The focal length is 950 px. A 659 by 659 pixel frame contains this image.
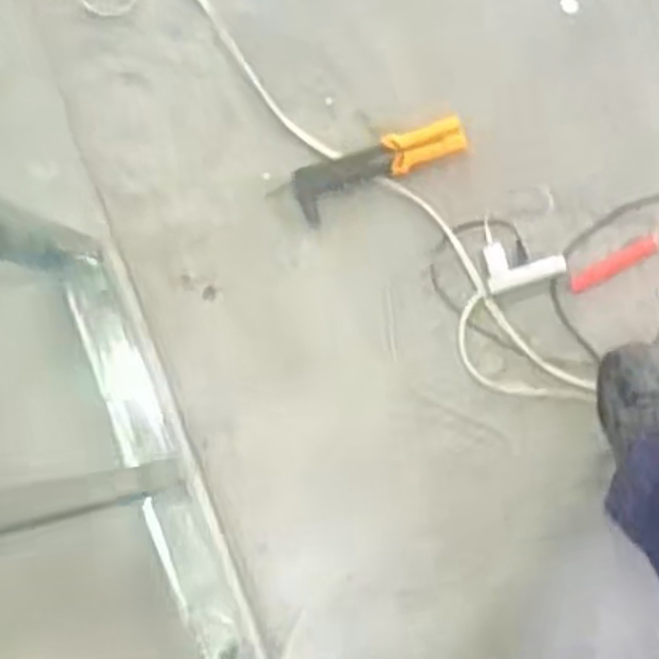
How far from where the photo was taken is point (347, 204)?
1421mm

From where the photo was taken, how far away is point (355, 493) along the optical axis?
1427mm

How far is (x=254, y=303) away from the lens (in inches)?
57.40

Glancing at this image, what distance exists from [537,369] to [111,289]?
658 mm

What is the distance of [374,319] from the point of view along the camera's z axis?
1.427m

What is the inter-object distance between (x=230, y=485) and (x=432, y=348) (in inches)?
14.59

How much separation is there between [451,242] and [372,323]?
16.7cm

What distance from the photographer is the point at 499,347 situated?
4.591 ft

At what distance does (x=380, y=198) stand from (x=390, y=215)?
0.029 m

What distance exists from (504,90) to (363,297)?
0.369 m

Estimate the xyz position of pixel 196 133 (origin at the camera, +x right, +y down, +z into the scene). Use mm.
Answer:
(-203, -302, 1506)

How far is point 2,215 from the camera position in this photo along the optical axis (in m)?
1.493

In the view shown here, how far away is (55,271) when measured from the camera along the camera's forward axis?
148.2cm

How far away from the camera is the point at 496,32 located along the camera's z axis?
140.2cm

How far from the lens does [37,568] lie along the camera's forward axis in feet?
4.778

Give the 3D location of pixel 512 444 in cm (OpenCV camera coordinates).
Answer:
(27.7, 17.5, 140.2)

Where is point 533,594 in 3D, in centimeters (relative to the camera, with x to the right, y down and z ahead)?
(30.6, 39.6, 138.2)

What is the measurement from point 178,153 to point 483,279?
51.4cm
